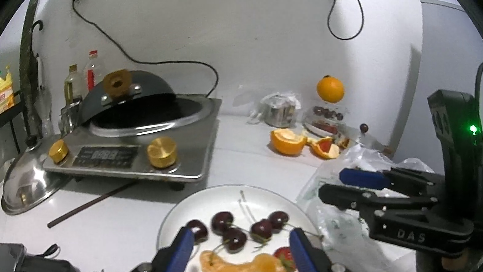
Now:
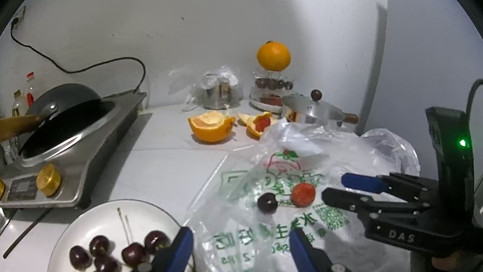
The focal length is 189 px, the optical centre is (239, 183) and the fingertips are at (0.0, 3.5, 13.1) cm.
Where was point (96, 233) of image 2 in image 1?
[216, 210]
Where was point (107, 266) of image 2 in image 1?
[240, 238]
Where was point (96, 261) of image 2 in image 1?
[227, 233]
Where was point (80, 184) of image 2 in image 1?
[204, 164]
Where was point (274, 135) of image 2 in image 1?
[351, 155]
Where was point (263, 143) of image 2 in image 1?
[344, 160]
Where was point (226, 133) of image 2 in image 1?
[300, 149]
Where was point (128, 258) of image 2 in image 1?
[260, 231]
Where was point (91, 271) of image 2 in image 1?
[211, 244]
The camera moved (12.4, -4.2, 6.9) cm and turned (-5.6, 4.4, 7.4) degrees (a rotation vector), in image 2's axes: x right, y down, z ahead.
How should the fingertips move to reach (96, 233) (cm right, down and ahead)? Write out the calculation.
In image 1: (216, 210)
Lens distortion: too large to triangulate
Estimated depth ≈ 18.1 cm
Right of the camera ≈ -18.1 cm
Down from the camera ≈ 6.3 cm
Offset = (right, down, depth) - fingertips = (-18.1, 6.3, 18.1) - (0.0, 3.5, 13.1) = (-18.1, 2.8, 5.0) cm
Between the fingers? no
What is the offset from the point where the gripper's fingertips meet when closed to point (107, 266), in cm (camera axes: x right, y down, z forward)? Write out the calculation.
In image 1: (240, 238)
Lens distortion: too large to triangulate
Estimated depth ≈ 14.0 cm
Right of the camera ≈ -13.1 cm
Down from the camera ≈ 8.2 cm
Offset = (right, down, depth) - fingertips = (-13.1, 8.2, 14.0) - (0.0, 3.5, 13.1) = (-13.1, 4.7, 0.9) cm
Between the fingers? no
